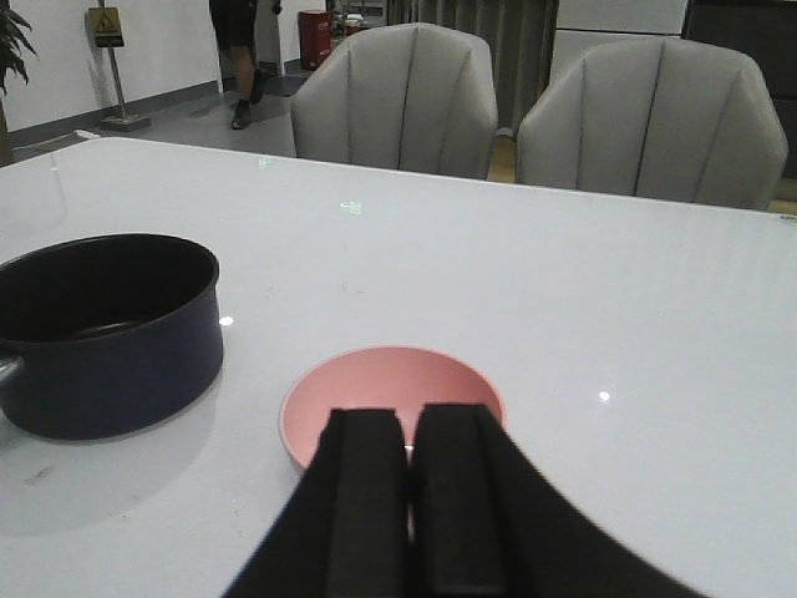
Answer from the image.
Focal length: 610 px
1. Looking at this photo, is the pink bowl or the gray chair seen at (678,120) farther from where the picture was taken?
gray chair
